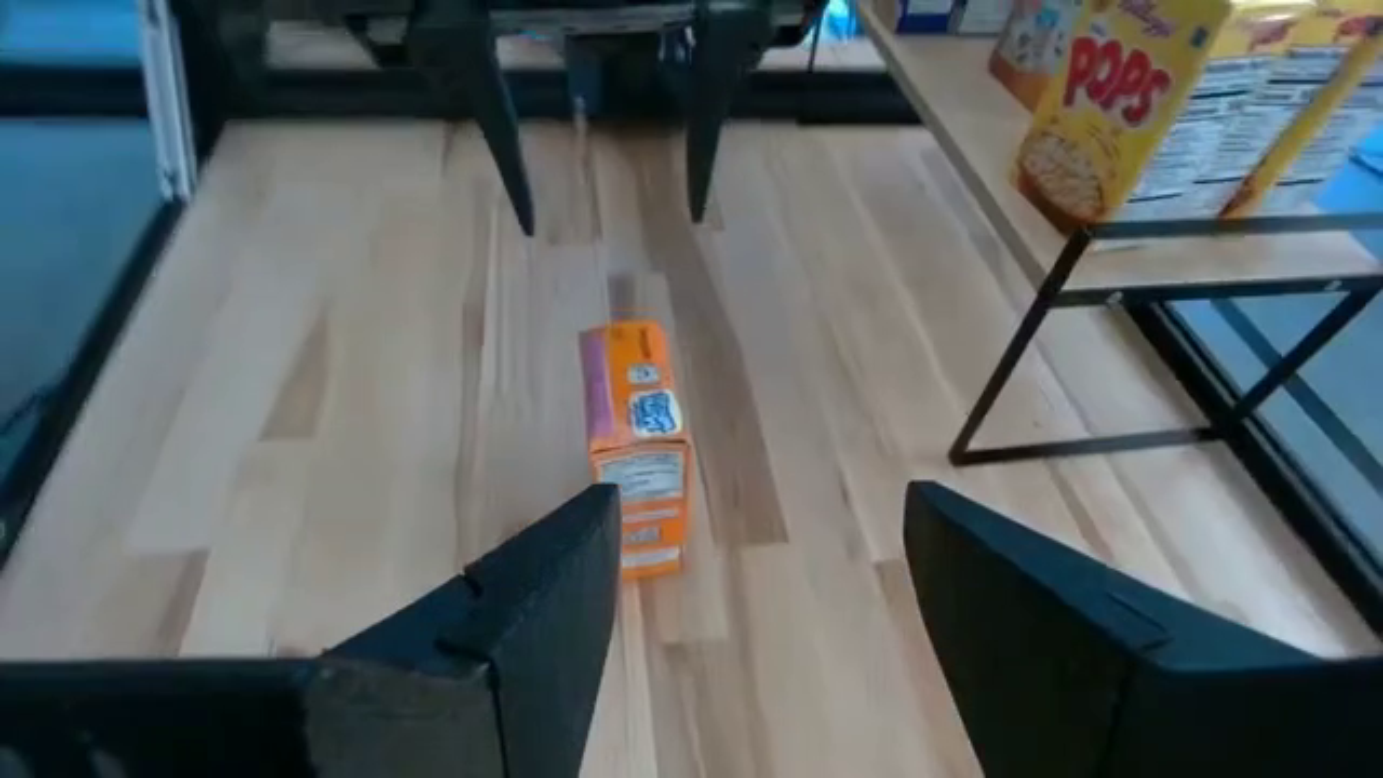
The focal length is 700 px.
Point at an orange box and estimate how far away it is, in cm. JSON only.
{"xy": [636, 428], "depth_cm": 28.9}
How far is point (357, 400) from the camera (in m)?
0.437
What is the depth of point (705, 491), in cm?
41.8
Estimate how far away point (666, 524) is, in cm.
33.4
